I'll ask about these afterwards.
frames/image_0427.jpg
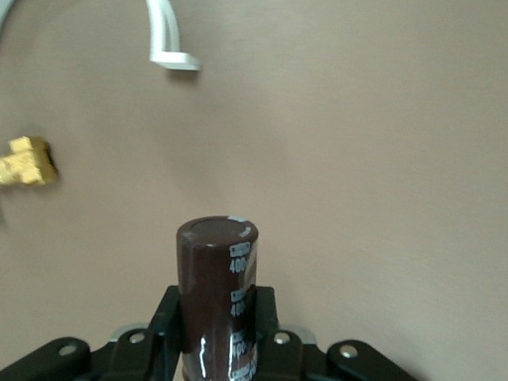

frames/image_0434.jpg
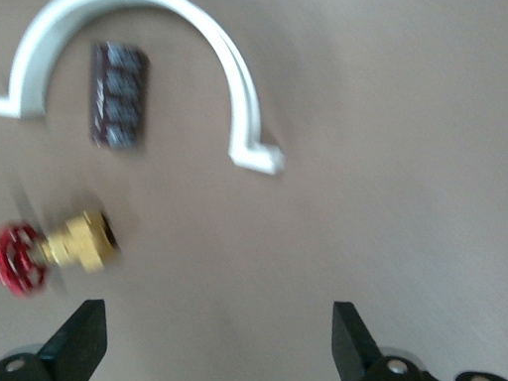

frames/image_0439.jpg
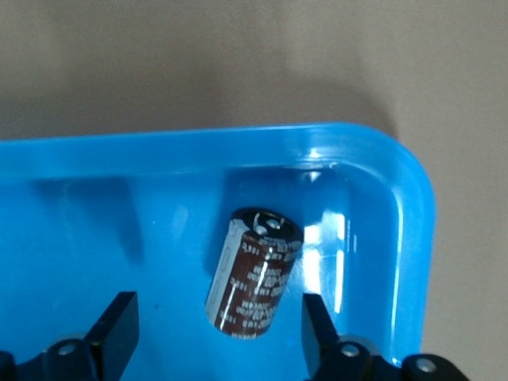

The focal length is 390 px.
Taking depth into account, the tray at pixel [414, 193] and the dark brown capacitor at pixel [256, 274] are 6.3 cm apart.
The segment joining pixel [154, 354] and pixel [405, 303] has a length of 12.6 cm.
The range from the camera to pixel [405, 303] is 14.6 cm.
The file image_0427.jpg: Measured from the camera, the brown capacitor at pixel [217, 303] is 13.1 cm away.
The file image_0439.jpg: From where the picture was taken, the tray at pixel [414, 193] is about 13.0 cm away.
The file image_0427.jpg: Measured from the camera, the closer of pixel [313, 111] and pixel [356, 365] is pixel [356, 365].
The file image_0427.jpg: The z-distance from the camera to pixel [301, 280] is 28.5 cm.
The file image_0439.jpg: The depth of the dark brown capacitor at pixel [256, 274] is 14.6 cm.
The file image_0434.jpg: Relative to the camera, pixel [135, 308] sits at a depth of 29.5 cm.
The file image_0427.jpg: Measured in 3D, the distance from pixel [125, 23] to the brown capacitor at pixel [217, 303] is 24.6 cm.
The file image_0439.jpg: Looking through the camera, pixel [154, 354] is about 19.8 cm away.
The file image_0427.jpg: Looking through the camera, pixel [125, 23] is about 28.9 cm away.
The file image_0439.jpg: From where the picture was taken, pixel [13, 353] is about 19.9 cm away.
